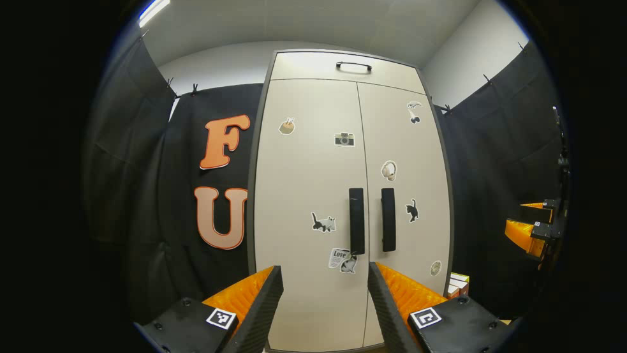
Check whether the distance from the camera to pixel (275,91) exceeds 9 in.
Yes.

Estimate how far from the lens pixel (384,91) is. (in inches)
21.7 in.

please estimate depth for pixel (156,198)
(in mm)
934 mm.

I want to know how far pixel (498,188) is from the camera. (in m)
0.754 m.

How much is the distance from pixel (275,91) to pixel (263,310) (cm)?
56.6 cm.

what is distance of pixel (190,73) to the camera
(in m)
1.814 m.

